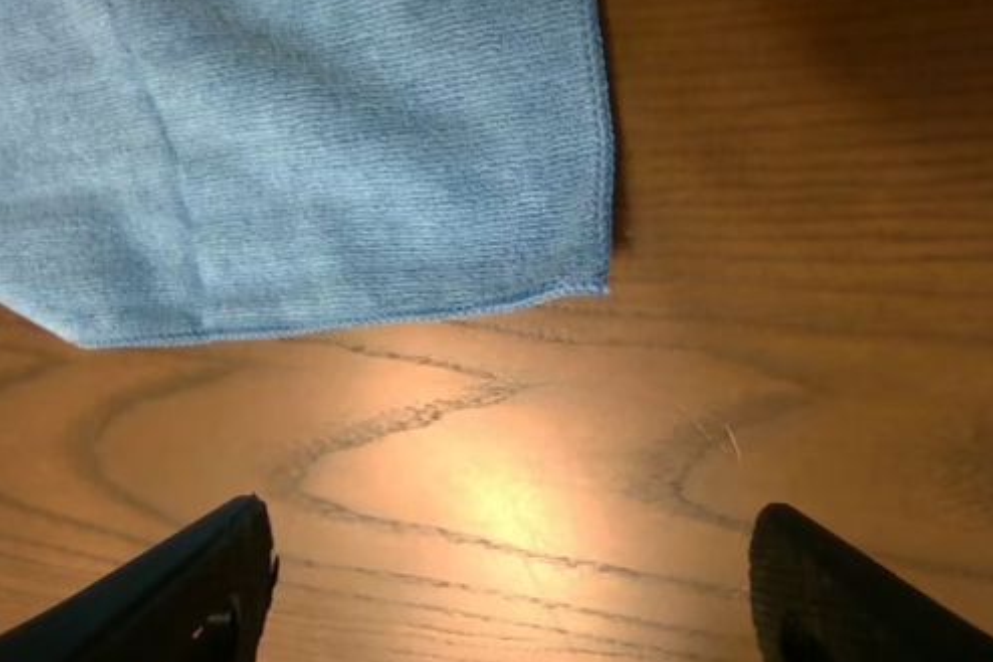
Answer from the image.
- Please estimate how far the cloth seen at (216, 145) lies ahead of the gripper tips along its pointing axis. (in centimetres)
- Roughly 15.2 centimetres ahead of the tips.
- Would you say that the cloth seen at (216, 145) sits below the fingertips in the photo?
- No.
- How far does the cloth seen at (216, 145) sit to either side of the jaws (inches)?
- It comes to 3.9 inches left.
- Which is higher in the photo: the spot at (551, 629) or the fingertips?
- The fingertips are higher in the photo.
